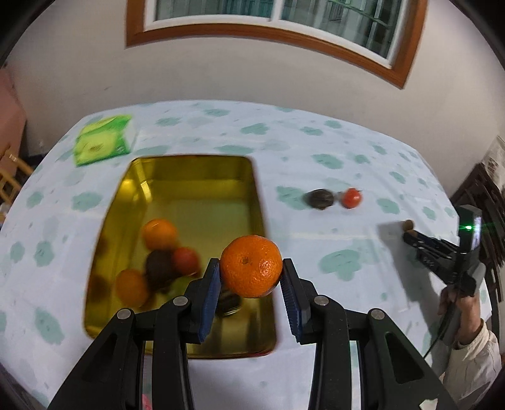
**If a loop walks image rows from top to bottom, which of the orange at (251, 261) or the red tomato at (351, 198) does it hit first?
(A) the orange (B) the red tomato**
B

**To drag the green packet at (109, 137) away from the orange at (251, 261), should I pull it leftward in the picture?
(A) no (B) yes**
B

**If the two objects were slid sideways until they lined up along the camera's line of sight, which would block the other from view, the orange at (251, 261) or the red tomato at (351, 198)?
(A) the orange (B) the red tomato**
A

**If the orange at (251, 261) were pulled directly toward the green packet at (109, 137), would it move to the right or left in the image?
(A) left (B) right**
A

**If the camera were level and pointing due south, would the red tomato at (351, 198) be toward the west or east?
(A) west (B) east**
A

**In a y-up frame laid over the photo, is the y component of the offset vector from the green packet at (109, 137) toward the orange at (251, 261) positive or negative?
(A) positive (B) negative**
B

